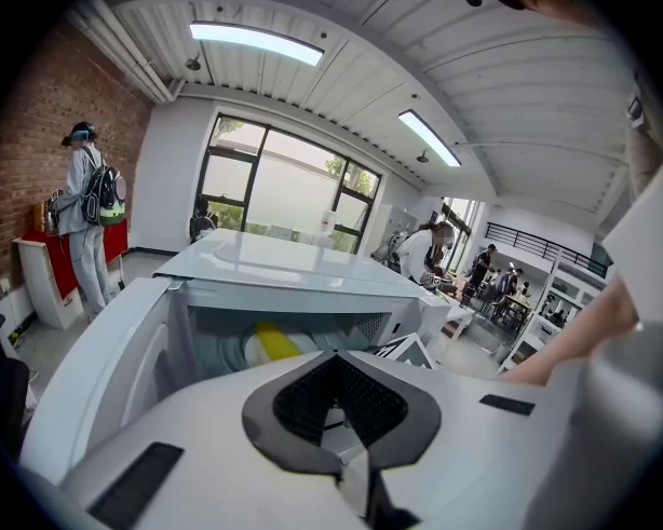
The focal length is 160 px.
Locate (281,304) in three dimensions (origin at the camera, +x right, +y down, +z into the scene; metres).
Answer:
(-0.052, 0.041, 0.163)

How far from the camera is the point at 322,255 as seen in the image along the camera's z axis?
35.6cm

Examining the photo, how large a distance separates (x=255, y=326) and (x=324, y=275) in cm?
25.5

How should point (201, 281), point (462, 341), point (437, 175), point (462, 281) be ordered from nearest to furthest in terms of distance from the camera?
point (201, 281), point (462, 341), point (437, 175), point (462, 281)

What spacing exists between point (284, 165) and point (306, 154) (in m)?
0.478

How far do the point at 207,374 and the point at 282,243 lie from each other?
28.8 cm

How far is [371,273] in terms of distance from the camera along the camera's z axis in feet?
1.079

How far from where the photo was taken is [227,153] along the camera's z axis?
2.291 meters

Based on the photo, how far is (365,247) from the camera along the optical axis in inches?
149.24

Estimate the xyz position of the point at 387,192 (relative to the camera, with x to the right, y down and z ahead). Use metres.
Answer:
(1.257, -1.655, 3.445)

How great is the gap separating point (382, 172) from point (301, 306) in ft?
13.140

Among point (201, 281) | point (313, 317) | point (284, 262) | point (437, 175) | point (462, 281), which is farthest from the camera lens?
point (462, 281)

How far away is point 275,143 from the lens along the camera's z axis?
8.380 ft

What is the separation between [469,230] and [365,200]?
4.482 metres

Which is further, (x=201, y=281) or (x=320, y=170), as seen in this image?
(x=320, y=170)

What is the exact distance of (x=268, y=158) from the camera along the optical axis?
260.1 centimetres

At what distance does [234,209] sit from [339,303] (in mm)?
3231

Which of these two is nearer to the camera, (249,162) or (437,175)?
(249,162)

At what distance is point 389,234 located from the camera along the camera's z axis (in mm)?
3345

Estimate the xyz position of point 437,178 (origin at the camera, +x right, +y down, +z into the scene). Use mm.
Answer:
(2438, -2016, 3135)

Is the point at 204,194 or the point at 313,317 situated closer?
the point at 313,317

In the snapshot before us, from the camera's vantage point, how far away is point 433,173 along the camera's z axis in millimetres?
2987

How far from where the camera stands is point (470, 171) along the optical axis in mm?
2250
